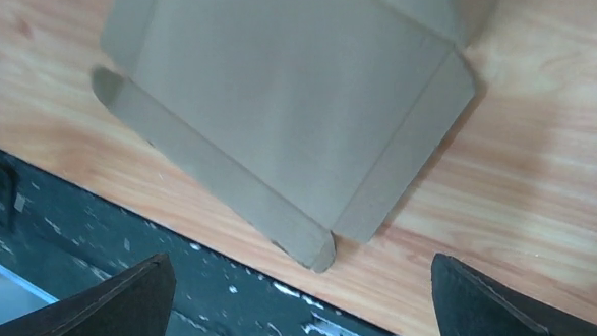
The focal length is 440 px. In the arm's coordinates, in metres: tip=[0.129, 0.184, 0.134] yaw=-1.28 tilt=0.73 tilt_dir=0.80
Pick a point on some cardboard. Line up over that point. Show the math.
Cardboard: pixel (295, 91)
Going straight down, the gripper lands at: (380, 190)
Gap right in the image ≈ -0.057 m
Gap up in the image ≈ 0.059 m
Image right, in the arm's axes = (cos(yaw), sin(yaw)) = (cos(-1.28), sin(-1.28)) = (0.287, -0.958)
Image up, in the arm's axes = (-sin(yaw), cos(yaw)) = (0.958, 0.287)
Move = gap right × image right + gap up × image up = -0.057 × (0.287, -0.958) + 0.059 × (0.958, 0.287) = (0.040, 0.072) m
Goal = tip + move = (0.129, 0.184) + (0.040, 0.072) = (0.169, 0.256) m
Distance to move = √(0.040² + 0.072²) = 0.082 m
Lined up before moving (within 0.02 m)? 0.082 ≥ 0.02, so no
